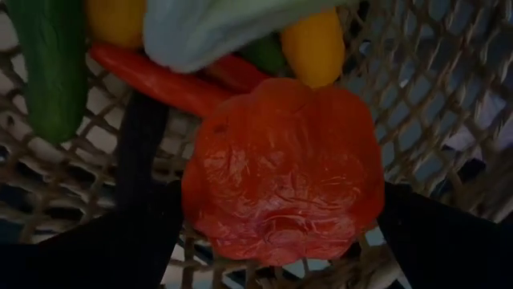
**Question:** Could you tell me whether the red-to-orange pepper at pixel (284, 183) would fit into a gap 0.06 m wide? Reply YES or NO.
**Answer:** NO

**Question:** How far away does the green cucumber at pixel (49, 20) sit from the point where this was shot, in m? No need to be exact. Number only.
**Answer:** 0.15

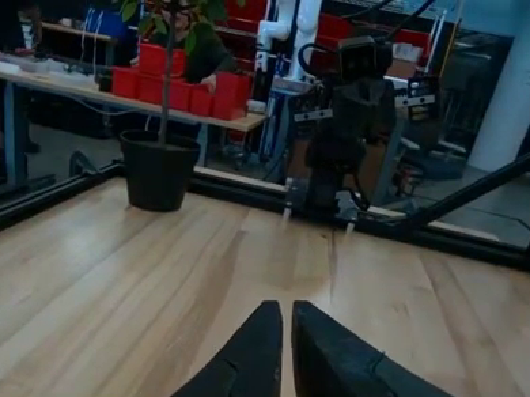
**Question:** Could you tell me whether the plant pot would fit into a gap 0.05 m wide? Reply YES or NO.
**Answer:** NO

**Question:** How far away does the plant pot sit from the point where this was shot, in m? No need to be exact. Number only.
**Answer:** 0.62

